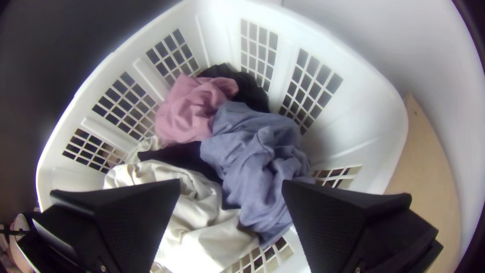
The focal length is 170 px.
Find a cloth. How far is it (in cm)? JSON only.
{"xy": [251, 151], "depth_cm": 19.8}
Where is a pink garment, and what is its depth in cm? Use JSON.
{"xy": [197, 95], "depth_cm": 30.2}
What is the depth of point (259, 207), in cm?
19.1
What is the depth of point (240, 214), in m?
0.21
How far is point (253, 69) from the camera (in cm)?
34.3
